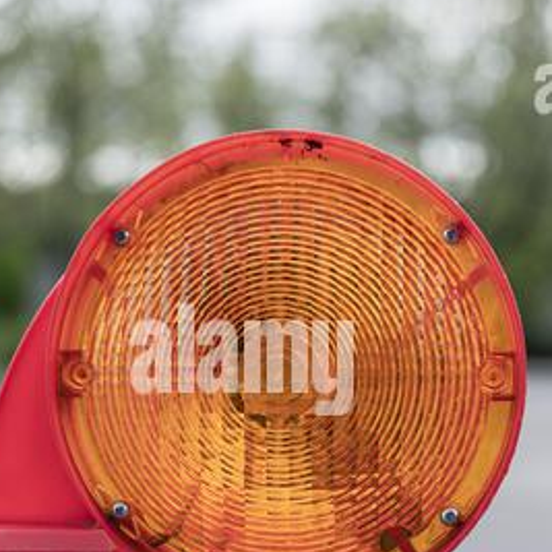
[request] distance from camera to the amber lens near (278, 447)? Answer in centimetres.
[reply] about 90 centimetres
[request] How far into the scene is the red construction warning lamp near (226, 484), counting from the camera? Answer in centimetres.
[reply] about 91 centimetres
